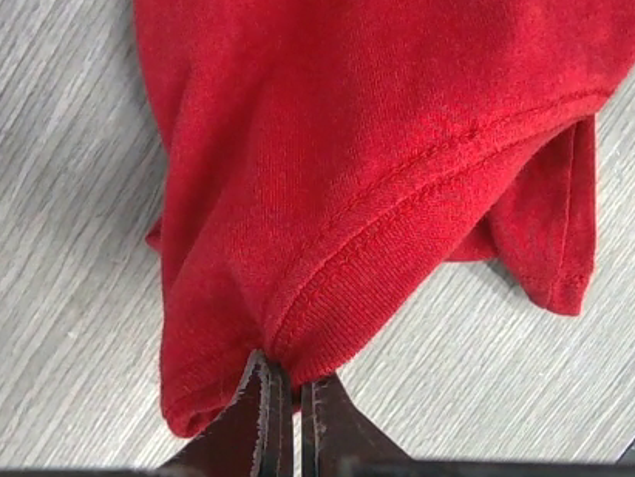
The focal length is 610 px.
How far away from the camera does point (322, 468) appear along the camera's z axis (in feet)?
0.243

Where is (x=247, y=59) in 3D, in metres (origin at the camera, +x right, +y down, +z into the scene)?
(-0.021, -0.053, 0.185)

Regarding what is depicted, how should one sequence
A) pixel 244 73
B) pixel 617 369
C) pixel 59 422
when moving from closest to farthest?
pixel 244 73, pixel 59 422, pixel 617 369

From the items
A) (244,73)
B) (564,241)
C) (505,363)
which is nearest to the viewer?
(244,73)

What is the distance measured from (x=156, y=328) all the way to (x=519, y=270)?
144 millimetres

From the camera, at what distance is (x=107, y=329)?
210 millimetres

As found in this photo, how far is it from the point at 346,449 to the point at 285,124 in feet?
0.345

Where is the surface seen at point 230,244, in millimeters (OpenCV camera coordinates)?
(-21, 2, 149)

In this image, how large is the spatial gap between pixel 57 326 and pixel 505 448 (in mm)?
210

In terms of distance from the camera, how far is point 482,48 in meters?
0.161

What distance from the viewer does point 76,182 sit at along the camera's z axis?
0.196 m

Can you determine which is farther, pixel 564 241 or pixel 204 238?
pixel 564 241

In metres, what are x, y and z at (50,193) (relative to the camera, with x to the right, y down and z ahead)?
(-0.086, -0.014, 0.194)

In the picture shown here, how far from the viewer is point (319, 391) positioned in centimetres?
11.1

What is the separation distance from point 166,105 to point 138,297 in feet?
0.222

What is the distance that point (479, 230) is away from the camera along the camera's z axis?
24.1 cm

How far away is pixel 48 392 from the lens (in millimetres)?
209

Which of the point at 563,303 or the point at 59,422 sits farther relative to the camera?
the point at 563,303

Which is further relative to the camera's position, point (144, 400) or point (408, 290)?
point (144, 400)

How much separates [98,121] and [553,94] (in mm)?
134

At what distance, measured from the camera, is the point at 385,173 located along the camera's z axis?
145 millimetres

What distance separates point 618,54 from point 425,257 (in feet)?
0.272

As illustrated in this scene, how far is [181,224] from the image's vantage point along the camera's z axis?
0.185m
